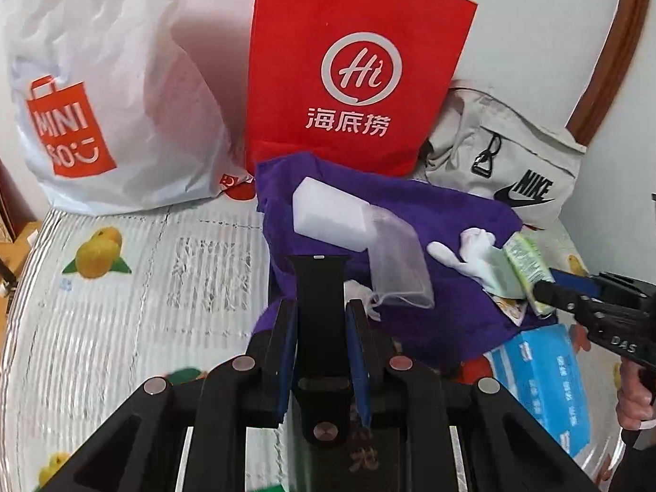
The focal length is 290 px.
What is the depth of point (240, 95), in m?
0.337
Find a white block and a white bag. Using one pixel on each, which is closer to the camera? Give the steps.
White block: pixel (331, 215), depth ≈ 26.7 cm
White bag: pixel (489, 151), depth ≈ 34.3 cm
Depths: 26.7 < 34.3
Answer: white block
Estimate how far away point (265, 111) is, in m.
0.291
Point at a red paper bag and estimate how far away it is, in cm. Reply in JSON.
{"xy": [357, 44], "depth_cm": 24.0}
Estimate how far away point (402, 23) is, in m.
0.224
